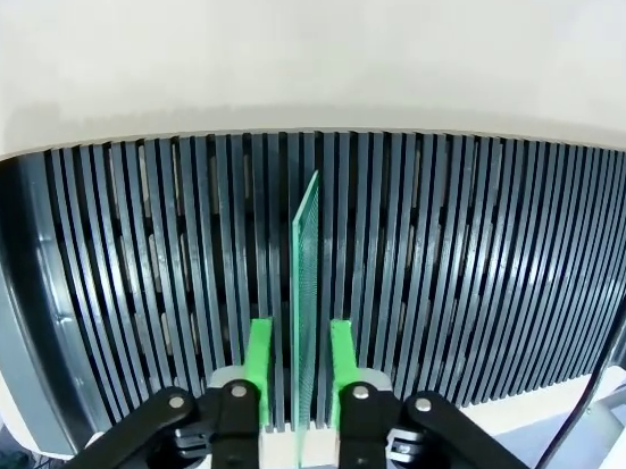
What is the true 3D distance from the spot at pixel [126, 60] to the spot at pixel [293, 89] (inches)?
3.3
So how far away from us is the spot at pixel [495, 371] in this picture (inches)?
9.6
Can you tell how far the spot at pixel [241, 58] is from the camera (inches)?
7.1
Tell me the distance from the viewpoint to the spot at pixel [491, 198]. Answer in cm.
19.8
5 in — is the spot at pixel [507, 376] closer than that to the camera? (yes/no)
no
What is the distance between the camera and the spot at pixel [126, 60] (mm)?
171
